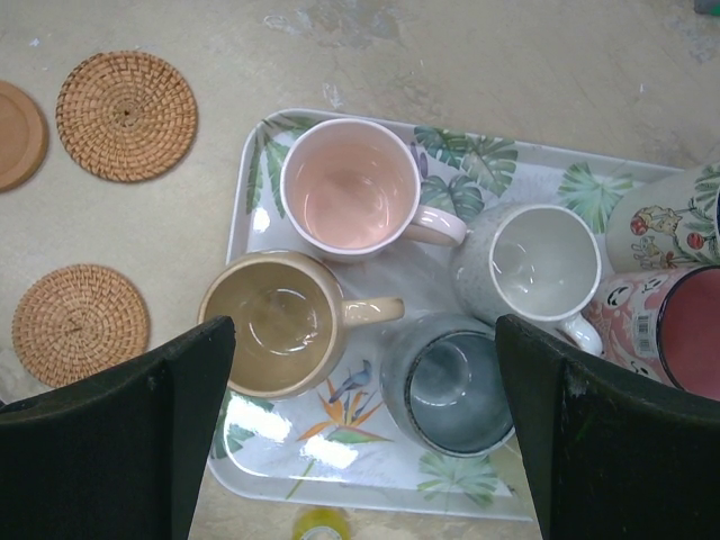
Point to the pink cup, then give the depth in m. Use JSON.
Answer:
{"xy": [349, 186], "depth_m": 0.356}

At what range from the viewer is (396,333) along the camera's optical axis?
0.36 meters

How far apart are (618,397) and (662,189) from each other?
327 millimetres

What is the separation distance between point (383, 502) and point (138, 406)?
1.004ft

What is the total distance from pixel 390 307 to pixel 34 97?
0.33m

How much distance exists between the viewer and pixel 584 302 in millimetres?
286

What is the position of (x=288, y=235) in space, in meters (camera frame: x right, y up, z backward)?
(-0.064, 0.033, -0.360)

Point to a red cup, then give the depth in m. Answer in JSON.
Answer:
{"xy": [686, 332], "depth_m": 0.327}

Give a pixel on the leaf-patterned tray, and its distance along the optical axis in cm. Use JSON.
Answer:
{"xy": [338, 456], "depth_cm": 35.5}

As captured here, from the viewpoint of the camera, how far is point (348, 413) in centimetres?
35.6

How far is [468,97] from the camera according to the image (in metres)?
0.39

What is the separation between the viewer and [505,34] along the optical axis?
1.287 feet

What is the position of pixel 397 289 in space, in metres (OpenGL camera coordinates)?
(0.025, -0.011, -0.364)

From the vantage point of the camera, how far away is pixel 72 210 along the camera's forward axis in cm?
34.7

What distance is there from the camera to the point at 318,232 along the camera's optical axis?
0.36 m

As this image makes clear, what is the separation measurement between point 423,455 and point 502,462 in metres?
0.07

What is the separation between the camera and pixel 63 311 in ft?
1.11

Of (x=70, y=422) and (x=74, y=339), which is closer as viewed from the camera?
(x=70, y=422)

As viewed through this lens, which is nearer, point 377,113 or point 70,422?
point 70,422

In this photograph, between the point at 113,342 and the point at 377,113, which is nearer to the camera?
the point at 113,342
